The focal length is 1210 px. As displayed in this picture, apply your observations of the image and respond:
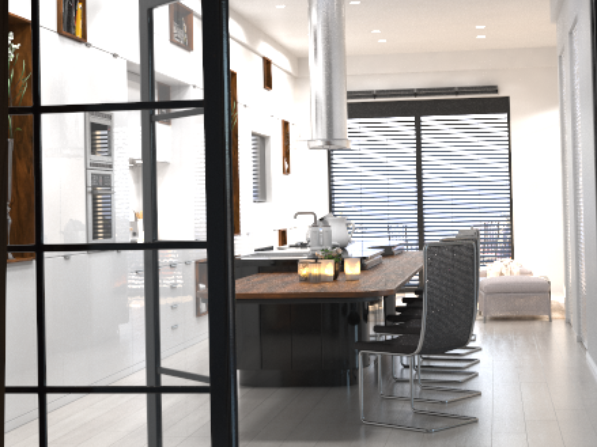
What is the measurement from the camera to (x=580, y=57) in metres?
9.22

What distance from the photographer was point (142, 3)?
4402 millimetres

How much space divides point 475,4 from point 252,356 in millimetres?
6011

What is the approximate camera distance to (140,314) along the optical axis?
14.5ft

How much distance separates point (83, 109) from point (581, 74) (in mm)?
5595

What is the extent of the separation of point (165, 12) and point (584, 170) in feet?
18.0

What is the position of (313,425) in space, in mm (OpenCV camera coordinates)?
(84, 1133, 6804)

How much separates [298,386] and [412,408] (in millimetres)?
1325

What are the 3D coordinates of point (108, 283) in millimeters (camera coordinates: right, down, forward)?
(-698, 218, 4440)

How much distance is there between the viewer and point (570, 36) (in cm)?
1050

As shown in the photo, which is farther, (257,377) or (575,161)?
(575,161)

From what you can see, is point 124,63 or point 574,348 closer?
point 124,63

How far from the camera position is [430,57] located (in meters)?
16.6

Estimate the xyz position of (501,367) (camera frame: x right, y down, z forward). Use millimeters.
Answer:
(1507, 1069, 9000)

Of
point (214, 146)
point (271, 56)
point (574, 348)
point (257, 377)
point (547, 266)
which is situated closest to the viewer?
point (214, 146)

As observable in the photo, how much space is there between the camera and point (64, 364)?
14.7ft

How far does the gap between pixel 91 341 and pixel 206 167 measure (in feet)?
2.53

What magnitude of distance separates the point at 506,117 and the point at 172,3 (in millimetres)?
12833

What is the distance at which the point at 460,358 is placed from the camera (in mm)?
9614

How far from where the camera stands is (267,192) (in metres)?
15.1

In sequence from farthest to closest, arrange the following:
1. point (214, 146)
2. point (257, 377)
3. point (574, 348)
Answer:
1. point (574, 348)
2. point (257, 377)
3. point (214, 146)

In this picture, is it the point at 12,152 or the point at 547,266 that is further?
the point at 547,266

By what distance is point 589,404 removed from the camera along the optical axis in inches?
287
